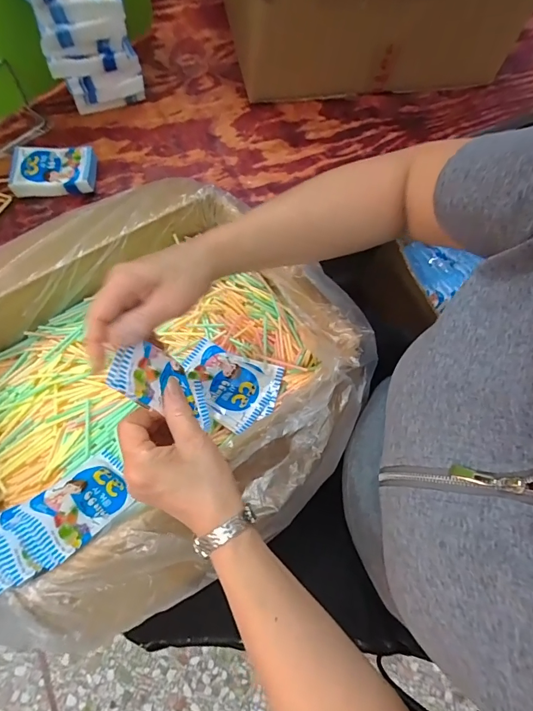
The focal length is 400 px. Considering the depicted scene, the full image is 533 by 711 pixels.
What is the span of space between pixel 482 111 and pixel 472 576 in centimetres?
74.0

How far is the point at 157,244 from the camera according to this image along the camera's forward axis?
0.49m

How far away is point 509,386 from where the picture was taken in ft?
0.74

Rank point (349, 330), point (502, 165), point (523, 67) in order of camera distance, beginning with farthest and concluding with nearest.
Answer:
1. point (523, 67)
2. point (349, 330)
3. point (502, 165)

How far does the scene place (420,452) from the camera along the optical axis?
26.2 cm

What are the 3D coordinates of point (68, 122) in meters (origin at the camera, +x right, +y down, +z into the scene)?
(-0.311, -0.365, 0.597)

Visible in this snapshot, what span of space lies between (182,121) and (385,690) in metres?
0.73

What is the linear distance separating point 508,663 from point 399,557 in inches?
2.78

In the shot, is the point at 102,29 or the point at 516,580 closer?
the point at 516,580

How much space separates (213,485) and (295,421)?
0.11 metres

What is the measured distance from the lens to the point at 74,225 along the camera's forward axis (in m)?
0.49

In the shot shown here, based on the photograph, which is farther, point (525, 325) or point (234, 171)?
point (234, 171)

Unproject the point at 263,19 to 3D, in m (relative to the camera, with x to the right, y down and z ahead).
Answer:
(-0.006, -0.481, 0.555)

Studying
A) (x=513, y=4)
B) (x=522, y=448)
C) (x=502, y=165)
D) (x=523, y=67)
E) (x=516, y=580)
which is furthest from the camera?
(x=523, y=67)

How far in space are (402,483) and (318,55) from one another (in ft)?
2.17

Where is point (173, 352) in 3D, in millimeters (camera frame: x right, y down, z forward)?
(-112, -4, 473)

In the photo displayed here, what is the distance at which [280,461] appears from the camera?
389 millimetres

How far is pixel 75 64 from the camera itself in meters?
0.53

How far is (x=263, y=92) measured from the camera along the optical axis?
2.450 feet

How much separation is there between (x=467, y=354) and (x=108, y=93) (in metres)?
0.63

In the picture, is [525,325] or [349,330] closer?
[525,325]

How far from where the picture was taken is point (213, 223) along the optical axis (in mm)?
508

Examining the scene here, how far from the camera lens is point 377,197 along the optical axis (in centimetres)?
35.4
